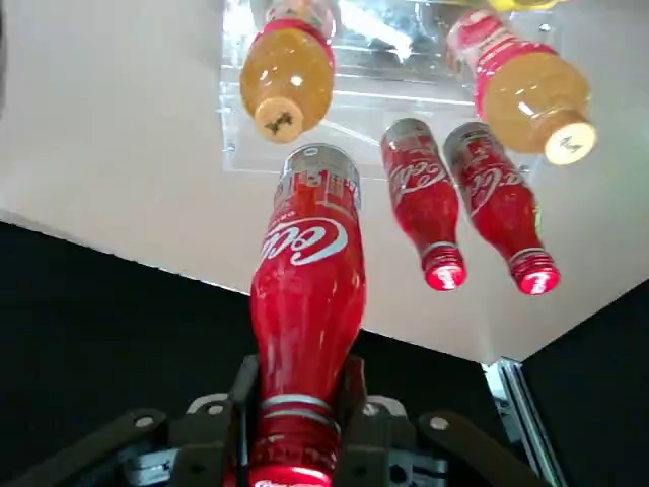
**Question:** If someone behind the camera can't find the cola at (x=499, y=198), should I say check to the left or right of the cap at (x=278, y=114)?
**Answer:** Right

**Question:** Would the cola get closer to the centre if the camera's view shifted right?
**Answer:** Yes

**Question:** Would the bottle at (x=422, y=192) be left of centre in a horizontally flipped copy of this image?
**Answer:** Yes

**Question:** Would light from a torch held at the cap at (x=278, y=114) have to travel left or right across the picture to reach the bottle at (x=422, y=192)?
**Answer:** Right

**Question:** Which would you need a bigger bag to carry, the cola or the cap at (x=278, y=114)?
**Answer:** The cola

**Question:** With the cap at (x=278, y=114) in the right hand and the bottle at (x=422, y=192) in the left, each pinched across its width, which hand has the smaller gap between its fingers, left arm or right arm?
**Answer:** Right arm

